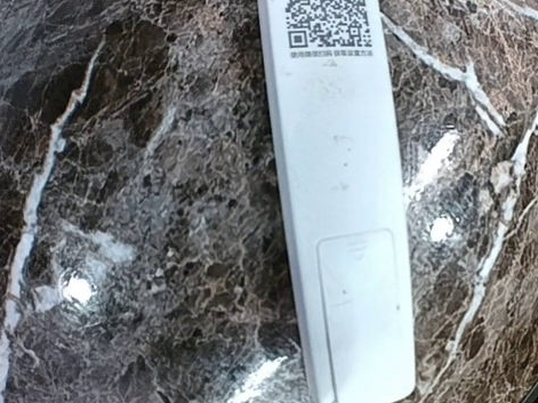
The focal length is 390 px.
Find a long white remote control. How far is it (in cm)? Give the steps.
Pixel: (323, 48)
Edges: (279, 192), (401, 177)
Span in pixels = √((401 - 279)² + (192 - 177)²) = 123 px
Real span ≈ 3.6 cm
Distance = focal length · real span / span in pixels = 390 · 3.6 / 123 = 11.4 cm
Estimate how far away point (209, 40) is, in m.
0.116
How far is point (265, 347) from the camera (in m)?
0.134
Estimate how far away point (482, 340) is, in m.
0.158
